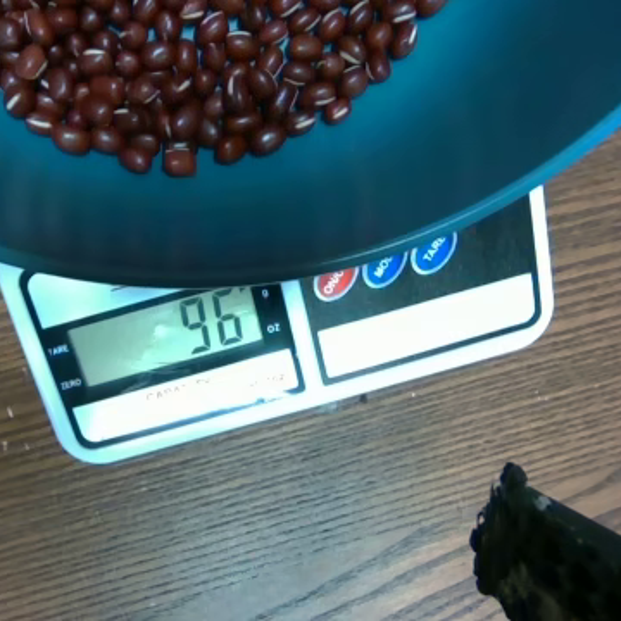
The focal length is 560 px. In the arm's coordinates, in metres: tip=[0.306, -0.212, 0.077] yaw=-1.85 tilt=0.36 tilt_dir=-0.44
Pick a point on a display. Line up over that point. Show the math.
Display: pixel (202, 325)
Going straight down, the gripper lands at: (212, 404)
Error right in the image ≈ -0.003 m
Error up in the image ≈ 0.024 m
Image right, in the arm's axes = (cos(yaw), sin(yaw)) = (cos(-1.85), sin(-1.85)) = (-0.276, -0.961)
Image up, in the arm's axes = (-sin(yaw), cos(yaw)) = (0.961, -0.276)
Move = error right × image right + error up × image up = -0.003 × (-0.276, -0.961) + 0.024 × (0.961, -0.276) = (0.024, -0.004) m
Target = tip + move = (0.306, -0.212) + (0.024, -0.004) = (0.330, -0.216) m
Length of the move = √(0.024² + (-0.004)²) = 0.024 m
Lined up already (within 0.02 m)? 0.024 ≥ 0.02, so no
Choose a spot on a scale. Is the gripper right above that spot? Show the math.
Scale: pixel (168, 364)
Going straight down, the gripper lands at: (212, 404)
Error right in the image ≈ -0.013 m
Error up in the image ≈ 0.012 m
Image right, in the arm's axes = (cos(yaw), sin(yaw)) = (cos(-1.85), sin(-1.85)) = (-0.276, -0.961)
Image up, in the arm's axes = (-sin(yaw), cos(yaw)) = (0.961, -0.276)
Move = error right × image right + error up × image up = -0.013 × (-0.276, -0.961) + 0.012 × (0.961, -0.276) = (0.015, 0.009) m
Target = tip + move = (0.306, -0.212) + (0.015, 0.009) = (0.321, -0.203) m
Length of the move = √(0.015² + 0.009²) = 0.017 m
Lined up (within 0.02 m)? 0.017 < 0.02, so yes
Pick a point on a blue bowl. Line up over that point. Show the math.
Blue bowl: pixel (525, 76)
Going straight down, the gripper lands at: (212, 404)
Error right in the image ≈ 0.050 m
Error up in the image ≈ 0.075 m
Image right, in the arm's axes = (cos(yaw), sin(yaw)) = (cos(-1.85), sin(-1.85)) = (-0.276, -0.961)
Image up, in the arm's axes = (-sin(yaw), cos(yaw)) = (0.961, -0.276)
Move = error right × image right + error up × image up = 0.050 × (-0.276, -0.961) + 0.075 × (0.961, -0.276) = (0.058, -0.069) m
Target = tip + move = (0.306, -0.212) + (0.058, -0.069) = (0.364, -0.281) m
Length of the move = √(0.058² + (-0.069)²) = 0.090 m
Lined up already (within 0.02 m)? 0.090 ≥ 0.02, so no
